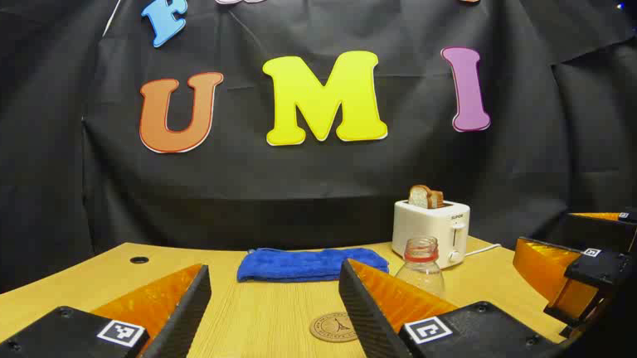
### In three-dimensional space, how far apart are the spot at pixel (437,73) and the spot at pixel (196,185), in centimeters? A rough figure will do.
About 83 cm.

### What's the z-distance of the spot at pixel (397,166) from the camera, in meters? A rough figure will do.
About 0.73 m.

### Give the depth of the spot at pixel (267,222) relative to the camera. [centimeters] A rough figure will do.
About 74 cm.

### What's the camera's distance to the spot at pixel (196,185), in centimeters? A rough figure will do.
About 72 cm.

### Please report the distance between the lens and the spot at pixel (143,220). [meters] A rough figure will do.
About 0.72 m.

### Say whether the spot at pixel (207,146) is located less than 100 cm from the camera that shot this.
Yes.

